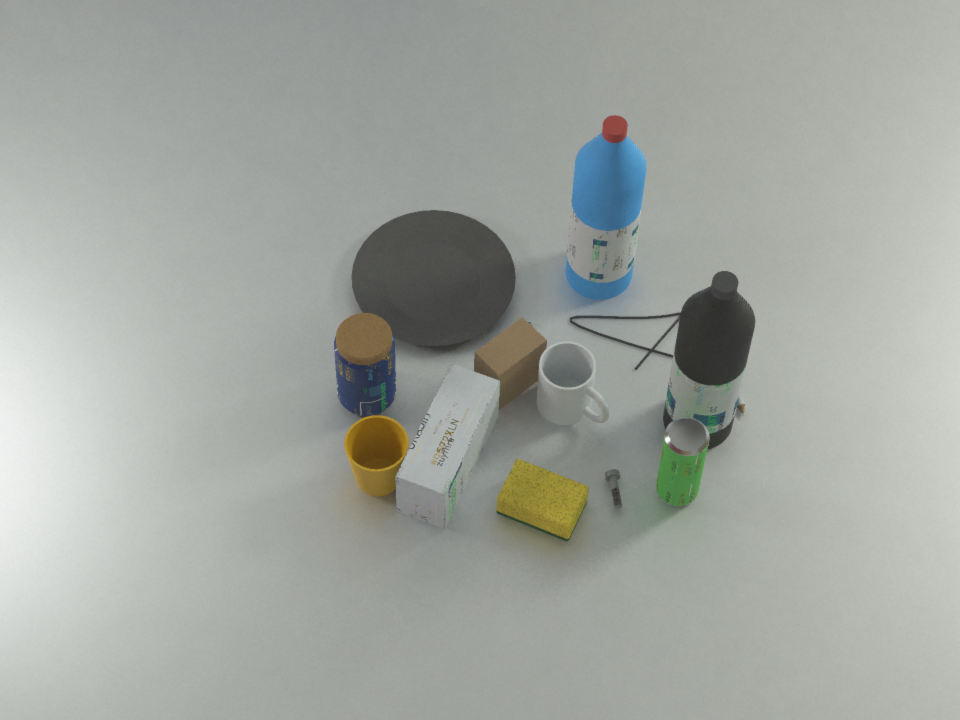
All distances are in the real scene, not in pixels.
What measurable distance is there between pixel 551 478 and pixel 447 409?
0.500 feet

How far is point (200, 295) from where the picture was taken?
2.871 metres

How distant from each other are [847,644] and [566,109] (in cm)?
86.3

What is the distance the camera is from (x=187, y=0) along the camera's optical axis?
3137 millimetres

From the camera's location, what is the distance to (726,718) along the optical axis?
2.571 m

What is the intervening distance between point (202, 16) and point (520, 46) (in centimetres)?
45.2

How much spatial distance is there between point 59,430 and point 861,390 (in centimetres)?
101.4

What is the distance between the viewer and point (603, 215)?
2.720 m

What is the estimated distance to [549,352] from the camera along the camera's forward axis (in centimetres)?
274.1

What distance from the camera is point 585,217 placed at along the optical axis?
107.87 inches

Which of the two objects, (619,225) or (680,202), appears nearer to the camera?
(619,225)

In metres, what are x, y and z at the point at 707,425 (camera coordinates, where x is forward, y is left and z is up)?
(2.710, -0.279, -0.080)

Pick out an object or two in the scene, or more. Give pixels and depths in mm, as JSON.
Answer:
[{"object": "bottle", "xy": [710, 357], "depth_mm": 2578}]

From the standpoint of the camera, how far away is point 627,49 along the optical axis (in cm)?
310.3

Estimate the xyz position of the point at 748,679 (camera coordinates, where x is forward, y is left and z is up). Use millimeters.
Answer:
(2598, -316, -376)

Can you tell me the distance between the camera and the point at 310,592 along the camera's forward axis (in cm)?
264.8

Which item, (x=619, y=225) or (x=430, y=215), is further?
(x=430, y=215)
